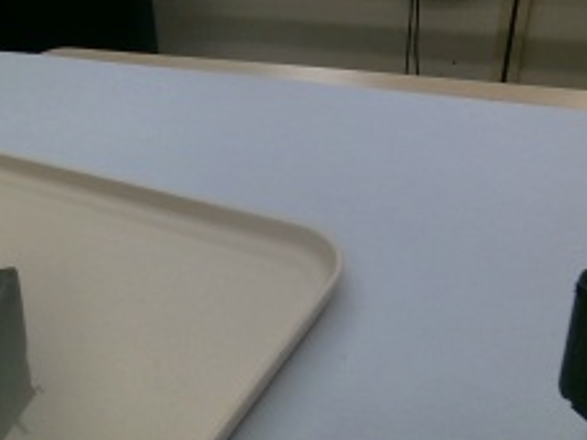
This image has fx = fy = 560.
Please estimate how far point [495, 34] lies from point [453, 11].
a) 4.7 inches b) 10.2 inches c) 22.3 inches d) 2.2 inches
a) 4.7 inches

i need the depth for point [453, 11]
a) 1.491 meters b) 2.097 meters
a) 1.491 meters

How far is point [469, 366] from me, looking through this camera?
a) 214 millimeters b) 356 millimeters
a) 214 millimeters

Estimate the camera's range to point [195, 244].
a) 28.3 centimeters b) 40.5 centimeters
a) 28.3 centimeters

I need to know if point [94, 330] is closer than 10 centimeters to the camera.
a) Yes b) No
b) No

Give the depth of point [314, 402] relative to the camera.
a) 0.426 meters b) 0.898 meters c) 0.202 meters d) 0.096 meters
c) 0.202 meters

